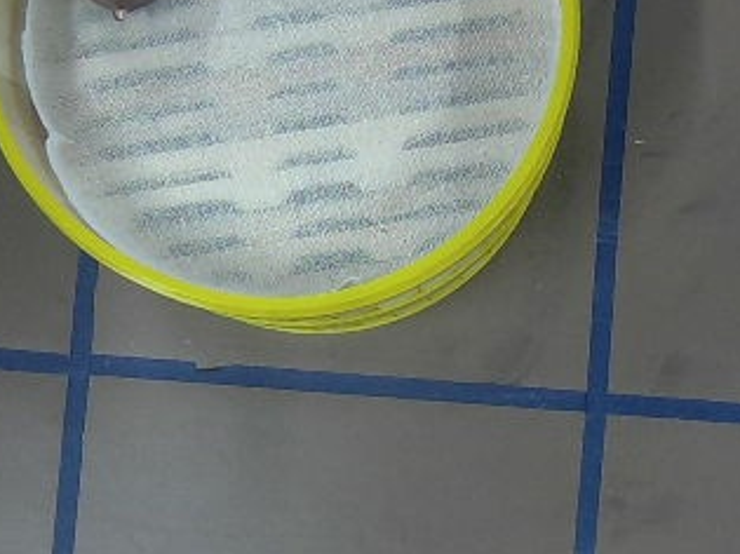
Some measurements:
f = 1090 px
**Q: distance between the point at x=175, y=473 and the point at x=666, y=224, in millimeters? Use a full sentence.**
Taking depth into account, the point at x=175, y=473 and the point at x=666, y=224 are 259 mm apart.

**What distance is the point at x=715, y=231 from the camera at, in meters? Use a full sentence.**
From where the picture was taken, the point at x=715, y=231 is about 0.499 m away.

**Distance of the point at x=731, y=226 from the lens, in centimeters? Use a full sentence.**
From the viewpoint of this photo, the point at x=731, y=226 is 49.9 cm away.

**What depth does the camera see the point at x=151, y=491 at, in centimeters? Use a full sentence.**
From the lens, the point at x=151, y=491 is about 52.0 cm away.

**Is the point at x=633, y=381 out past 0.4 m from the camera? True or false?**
true

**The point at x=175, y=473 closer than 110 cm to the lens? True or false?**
true

